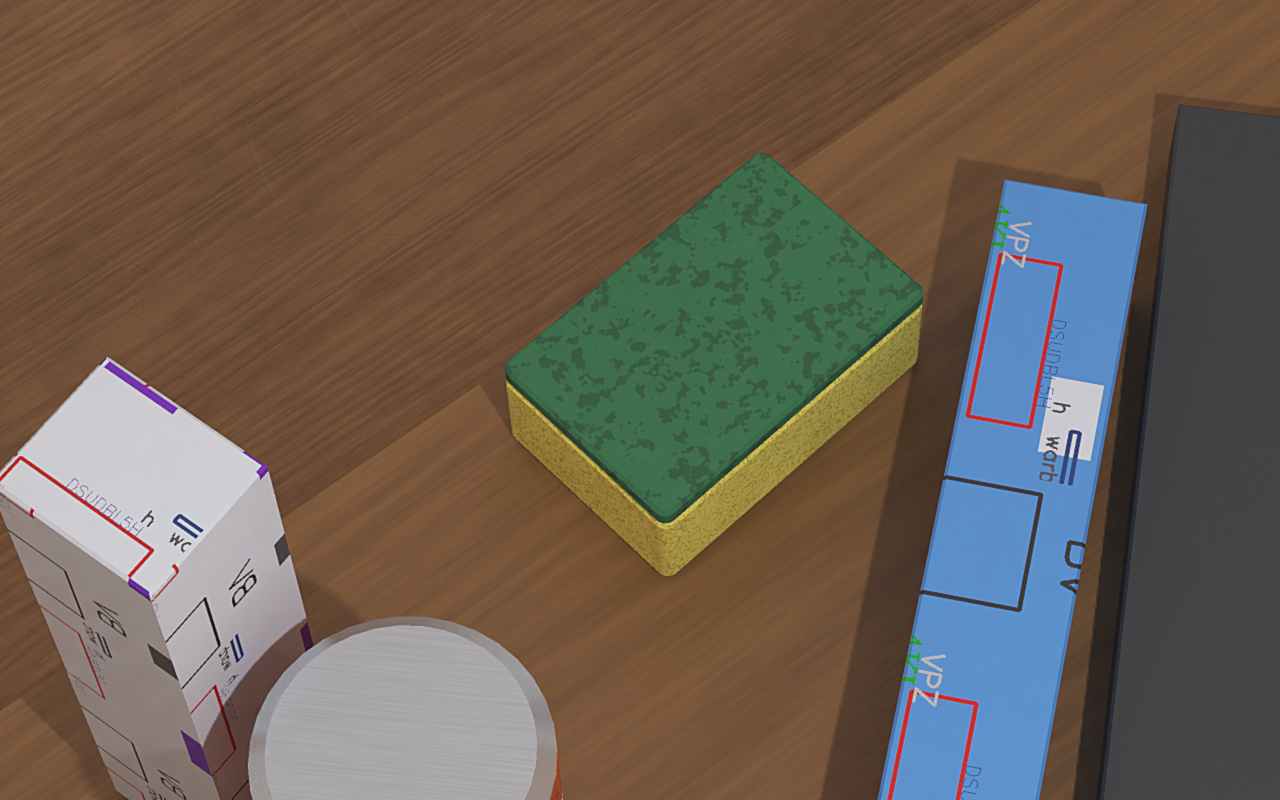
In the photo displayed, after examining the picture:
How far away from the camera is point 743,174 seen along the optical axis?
0.92 m

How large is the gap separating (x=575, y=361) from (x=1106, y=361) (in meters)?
0.13

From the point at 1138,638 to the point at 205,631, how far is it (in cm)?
24.2

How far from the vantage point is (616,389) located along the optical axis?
2.937 ft

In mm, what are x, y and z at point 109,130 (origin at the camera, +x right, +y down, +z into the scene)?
(-288, -146, 1940)

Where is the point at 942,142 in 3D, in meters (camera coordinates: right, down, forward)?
(0.082, -0.070, 0.971)

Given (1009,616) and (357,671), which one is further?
(1009,616)

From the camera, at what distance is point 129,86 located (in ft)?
6.41

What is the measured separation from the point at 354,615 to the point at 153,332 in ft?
3.26

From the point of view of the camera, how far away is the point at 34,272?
1899mm

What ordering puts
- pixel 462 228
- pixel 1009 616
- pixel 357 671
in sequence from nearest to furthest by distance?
pixel 357 671
pixel 1009 616
pixel 462 228

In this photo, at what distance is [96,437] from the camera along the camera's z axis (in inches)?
29.23

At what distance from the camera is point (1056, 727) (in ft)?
2.92

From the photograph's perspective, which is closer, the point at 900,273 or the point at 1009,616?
the point at 1009,616

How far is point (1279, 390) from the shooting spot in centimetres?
90.4

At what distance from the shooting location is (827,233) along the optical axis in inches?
36.03

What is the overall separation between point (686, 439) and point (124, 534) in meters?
0.20
